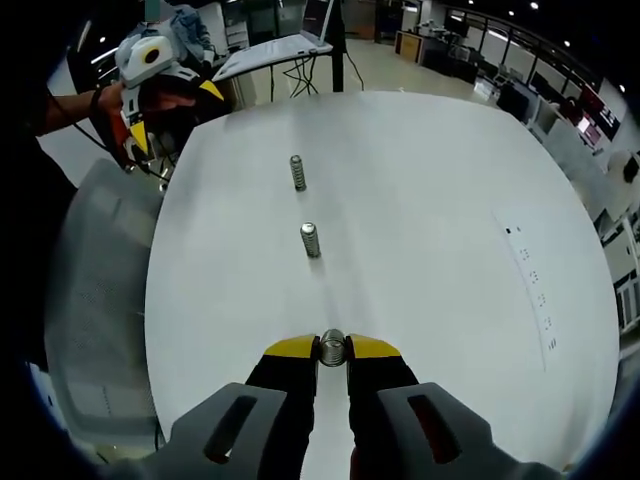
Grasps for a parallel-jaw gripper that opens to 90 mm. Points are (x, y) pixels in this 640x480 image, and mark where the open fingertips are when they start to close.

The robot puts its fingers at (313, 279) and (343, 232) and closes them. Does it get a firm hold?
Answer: No

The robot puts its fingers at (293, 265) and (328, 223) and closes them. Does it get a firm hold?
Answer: Yes

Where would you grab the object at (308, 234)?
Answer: [[293, 247], [328, 240]]

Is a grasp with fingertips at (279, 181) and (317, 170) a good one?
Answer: Yes

